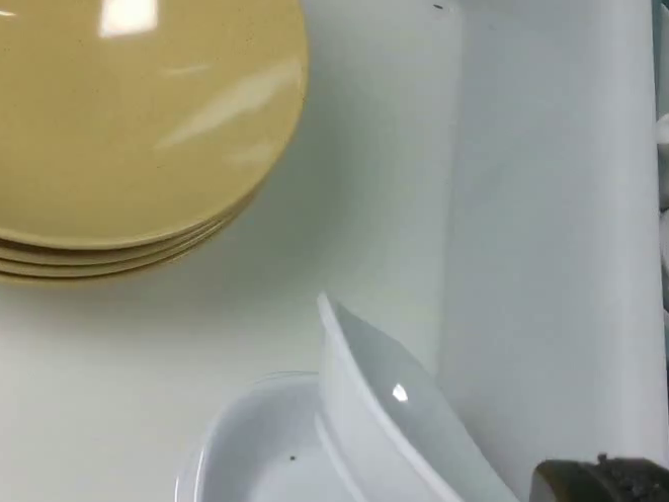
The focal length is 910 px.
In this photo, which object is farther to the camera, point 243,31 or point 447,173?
point 447,173

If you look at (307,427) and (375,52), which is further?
(375,52)

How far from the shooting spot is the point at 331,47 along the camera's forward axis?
22.31 inches

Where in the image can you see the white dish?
(405, 434)

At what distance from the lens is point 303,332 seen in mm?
477

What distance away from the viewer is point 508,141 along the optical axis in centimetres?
49.5

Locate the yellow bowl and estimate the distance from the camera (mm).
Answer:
[32,70], 426 mm

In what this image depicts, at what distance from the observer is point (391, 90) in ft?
1.861

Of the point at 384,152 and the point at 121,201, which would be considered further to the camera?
the point at 384,152

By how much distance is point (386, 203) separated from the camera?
529mm

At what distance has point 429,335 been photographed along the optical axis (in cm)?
49.9

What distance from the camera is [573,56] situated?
1.498 feet

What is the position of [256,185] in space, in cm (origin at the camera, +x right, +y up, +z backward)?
(-3.2, 2.7, -37.2)

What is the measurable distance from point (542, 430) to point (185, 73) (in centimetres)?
22.5

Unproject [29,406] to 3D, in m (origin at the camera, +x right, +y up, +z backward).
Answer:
(-0.143, -0.073, -0.417)

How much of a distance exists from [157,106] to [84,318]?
111mm

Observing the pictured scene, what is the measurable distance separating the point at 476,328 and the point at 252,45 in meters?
0.179

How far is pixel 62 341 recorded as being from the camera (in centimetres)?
43.5

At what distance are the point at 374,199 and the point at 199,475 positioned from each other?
0.214 meters
